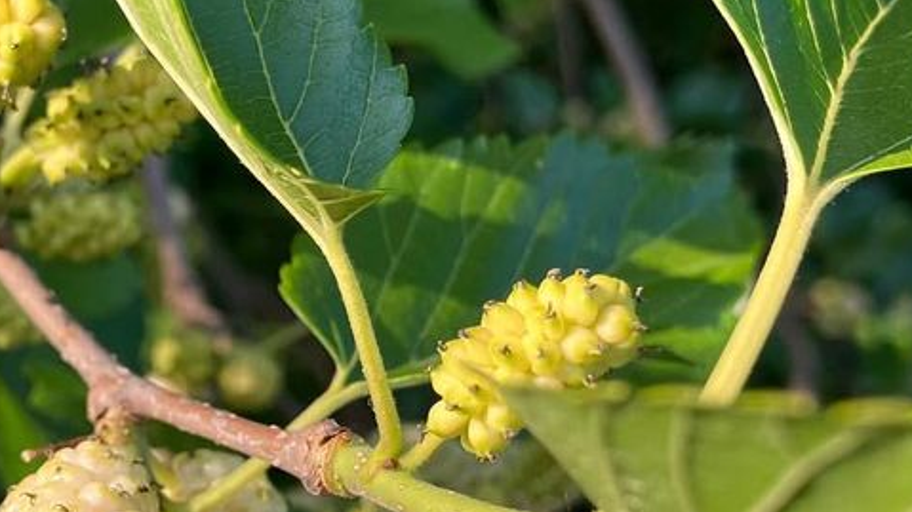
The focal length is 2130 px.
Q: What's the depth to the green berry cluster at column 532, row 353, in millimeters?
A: Roughly 156 mm.
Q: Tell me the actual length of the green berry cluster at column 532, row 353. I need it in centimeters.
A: around 1.8 cm
